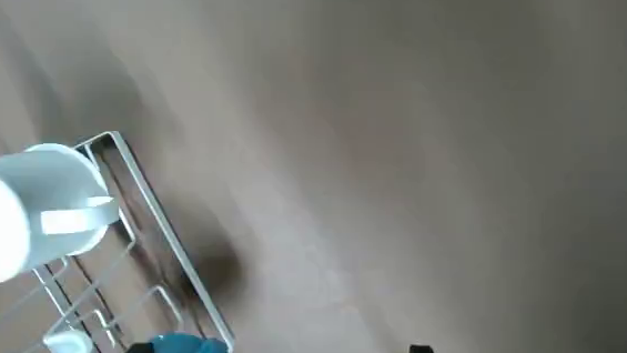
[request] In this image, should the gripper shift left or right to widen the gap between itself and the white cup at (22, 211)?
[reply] Right.
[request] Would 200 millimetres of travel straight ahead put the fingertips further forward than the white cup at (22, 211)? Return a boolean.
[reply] True
